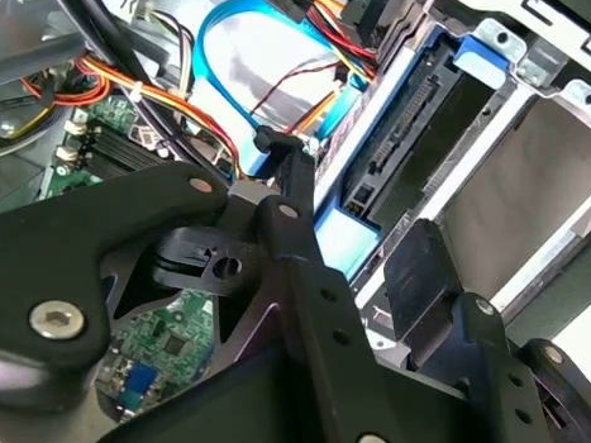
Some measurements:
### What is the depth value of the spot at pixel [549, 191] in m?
0.224 meters.

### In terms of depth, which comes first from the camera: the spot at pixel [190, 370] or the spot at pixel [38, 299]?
The spot at pixel [38, 299].

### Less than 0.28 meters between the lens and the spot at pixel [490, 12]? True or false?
True.

